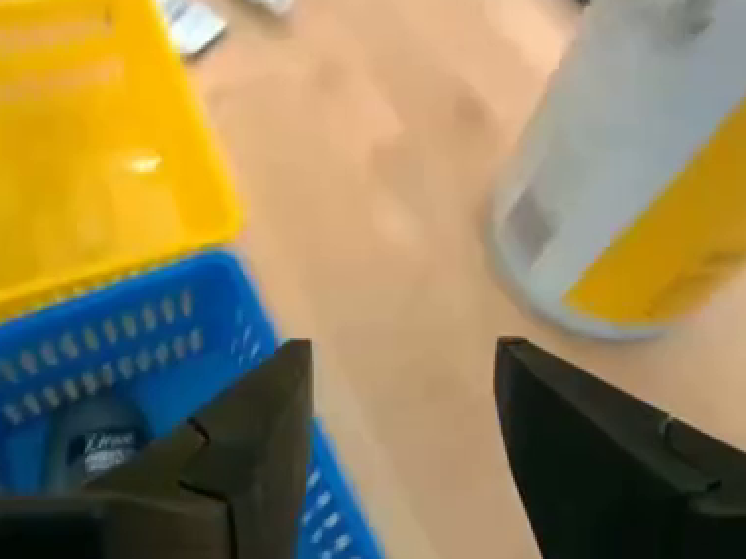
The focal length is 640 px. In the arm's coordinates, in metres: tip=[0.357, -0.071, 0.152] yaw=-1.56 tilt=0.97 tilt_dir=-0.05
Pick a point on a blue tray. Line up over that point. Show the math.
Blue tray: pixel (160, 338)
Where the gripper would land: (351, 496)
Offset right in the image ≈ -0.069 m
Offset up in the image ≈ 0.062 m
Image right, in the arm's axes = (cos(yaw), sin(yaw)) = (cos(-1.56), sin(-1.56)) = (0.011, -1.000)
Image up, in the arm's axes = (-sin(yaw), cos(yaw)) = (1.000, 0.011)
Move = offset right × image right + offset up × image up = -0.069 × (0.011, -1.000) + 0.062 × (1.000, 0.011) = (0.061, 0.070) m
Goal = tip + move = (0.357, -0.071) + (0.061, 0.070) = (0.418, -0.001) m
Distance to move = √(0.061² + 0.070²) = 0.093 m
Lined up already (within 0.02 m)? 0.093 ≥ 0.02, so no
